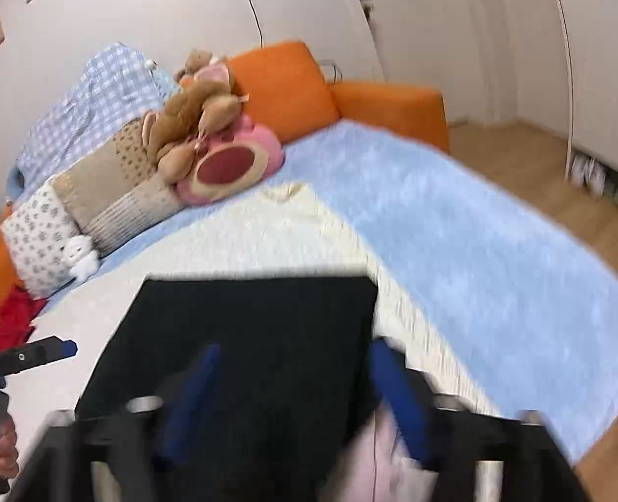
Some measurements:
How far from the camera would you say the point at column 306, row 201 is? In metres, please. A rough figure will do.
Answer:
0.64
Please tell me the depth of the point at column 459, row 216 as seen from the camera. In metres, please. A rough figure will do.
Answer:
0.43
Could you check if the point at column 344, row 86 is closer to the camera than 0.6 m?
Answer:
No
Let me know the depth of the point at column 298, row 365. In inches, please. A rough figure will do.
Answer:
8
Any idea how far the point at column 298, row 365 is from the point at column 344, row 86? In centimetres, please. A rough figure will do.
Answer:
108
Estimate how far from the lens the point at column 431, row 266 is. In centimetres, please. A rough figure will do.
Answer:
38
